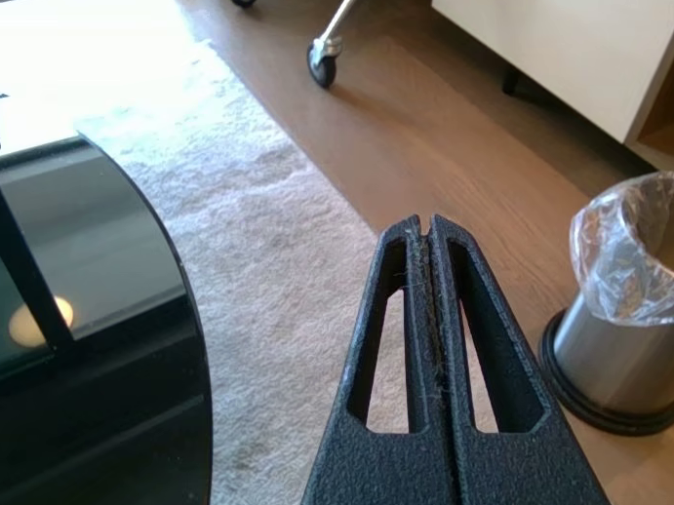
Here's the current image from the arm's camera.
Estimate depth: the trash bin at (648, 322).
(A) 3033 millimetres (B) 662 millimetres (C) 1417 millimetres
B
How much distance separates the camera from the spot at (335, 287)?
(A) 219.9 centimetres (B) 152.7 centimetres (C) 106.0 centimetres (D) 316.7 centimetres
C
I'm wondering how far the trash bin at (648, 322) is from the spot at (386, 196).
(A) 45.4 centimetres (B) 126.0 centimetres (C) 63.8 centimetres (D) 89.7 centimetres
C
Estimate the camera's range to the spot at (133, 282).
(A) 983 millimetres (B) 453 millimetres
B
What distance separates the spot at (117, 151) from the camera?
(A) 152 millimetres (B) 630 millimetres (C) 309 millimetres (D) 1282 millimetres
D
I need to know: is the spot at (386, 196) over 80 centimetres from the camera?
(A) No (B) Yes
B
